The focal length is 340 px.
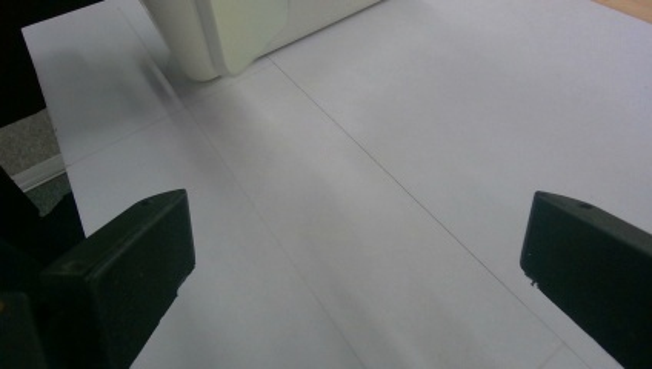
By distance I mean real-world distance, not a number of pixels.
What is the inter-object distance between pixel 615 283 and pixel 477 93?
247 mm

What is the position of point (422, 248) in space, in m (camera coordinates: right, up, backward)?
(0.061, -0.041, -0.212)

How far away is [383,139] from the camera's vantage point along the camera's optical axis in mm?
263

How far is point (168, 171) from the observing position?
0.261 meters

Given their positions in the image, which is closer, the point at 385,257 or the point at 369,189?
the point at 385,257

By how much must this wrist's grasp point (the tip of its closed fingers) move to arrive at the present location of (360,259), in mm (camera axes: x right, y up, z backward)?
(13, -41, -99)

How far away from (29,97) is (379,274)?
1.469 metres

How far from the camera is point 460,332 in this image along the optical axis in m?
0.184

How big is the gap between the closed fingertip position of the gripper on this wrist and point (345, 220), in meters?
0.116

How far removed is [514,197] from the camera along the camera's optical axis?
0.226 m

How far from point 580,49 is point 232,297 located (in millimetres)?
359

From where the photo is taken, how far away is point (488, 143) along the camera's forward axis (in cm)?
25.2

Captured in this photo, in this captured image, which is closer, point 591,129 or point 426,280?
point 426,280

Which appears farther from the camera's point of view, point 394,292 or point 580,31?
point 580,31

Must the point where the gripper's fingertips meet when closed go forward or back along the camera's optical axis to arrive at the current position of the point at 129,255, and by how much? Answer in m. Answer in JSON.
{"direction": "back", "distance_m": 0.049}

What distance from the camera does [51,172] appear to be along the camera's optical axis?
1.168 meters

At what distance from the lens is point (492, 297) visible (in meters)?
0.193

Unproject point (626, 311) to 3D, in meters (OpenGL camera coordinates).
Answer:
(0.059, -0.025, -0.065)

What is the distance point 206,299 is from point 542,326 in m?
0.193

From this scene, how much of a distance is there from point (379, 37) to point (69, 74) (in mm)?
316

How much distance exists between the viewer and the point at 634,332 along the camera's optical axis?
64 mm

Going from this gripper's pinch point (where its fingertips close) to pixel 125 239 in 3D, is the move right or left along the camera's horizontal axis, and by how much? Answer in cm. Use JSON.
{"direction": "left", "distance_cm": 4.8}

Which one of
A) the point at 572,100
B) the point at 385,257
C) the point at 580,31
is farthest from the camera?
the point at 580,31

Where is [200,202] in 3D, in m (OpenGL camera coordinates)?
(-0.091, -0.013, -0.244)

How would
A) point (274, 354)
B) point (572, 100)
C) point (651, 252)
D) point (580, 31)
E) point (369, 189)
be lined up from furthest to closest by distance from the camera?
point (580, 31)
point (572, 100)
point (369, 189)
point (274, 354)
point (651, 252)

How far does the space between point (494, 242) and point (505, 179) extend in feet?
0.167

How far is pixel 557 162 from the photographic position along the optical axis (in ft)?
0.783
